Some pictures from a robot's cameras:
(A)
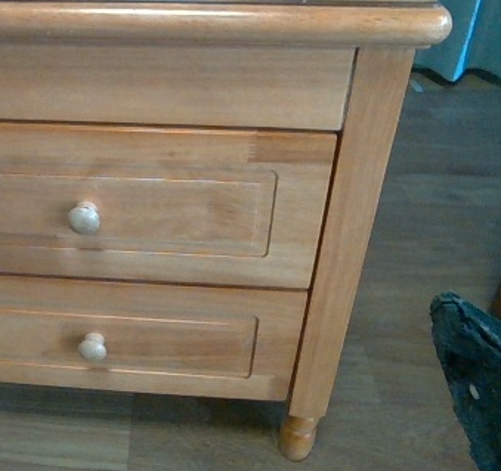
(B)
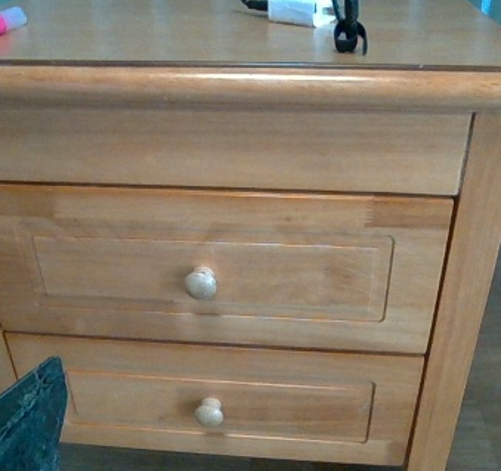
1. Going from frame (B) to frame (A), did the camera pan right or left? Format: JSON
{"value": "right"}
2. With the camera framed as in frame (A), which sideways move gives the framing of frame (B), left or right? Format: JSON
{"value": "left"}
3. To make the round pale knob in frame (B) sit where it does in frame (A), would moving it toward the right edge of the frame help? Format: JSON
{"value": "no"}
